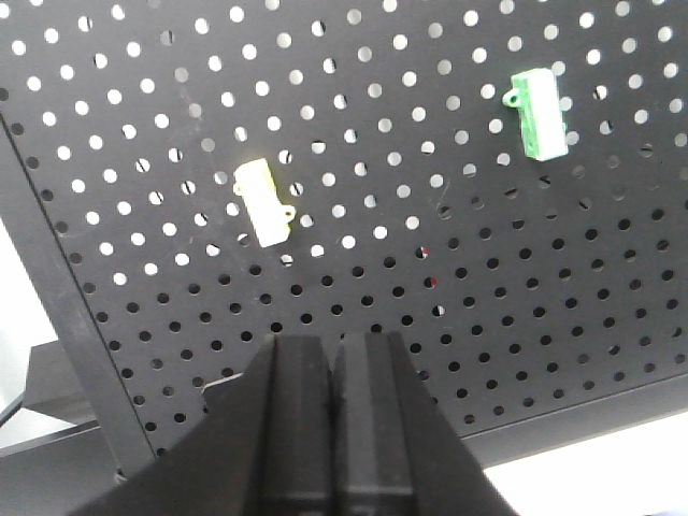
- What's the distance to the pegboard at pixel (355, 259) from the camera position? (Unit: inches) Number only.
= 10.0
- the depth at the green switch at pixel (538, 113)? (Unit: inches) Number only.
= 8.7
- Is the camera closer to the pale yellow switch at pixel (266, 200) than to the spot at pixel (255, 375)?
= No.
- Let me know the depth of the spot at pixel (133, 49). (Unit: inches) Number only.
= 9.2
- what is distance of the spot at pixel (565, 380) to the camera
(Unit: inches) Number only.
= 10.7
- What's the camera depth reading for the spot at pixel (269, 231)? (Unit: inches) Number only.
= 9.1
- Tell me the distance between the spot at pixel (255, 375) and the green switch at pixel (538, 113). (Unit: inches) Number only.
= 7.0
